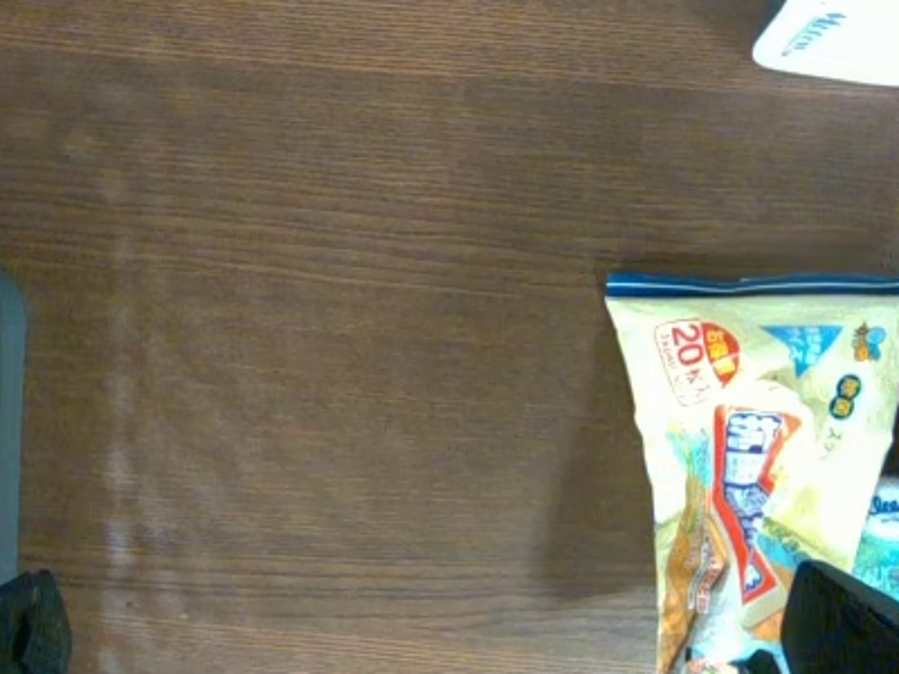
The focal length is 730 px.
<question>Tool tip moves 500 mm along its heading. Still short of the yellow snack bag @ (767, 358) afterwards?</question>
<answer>No.</answer>
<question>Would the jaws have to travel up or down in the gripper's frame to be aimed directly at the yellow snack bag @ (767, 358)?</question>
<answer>Down.</answer>
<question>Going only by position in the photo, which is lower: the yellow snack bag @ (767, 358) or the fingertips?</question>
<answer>The fingertips.</answer>
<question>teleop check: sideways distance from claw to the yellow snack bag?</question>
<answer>Right by 147 mm.</answer>
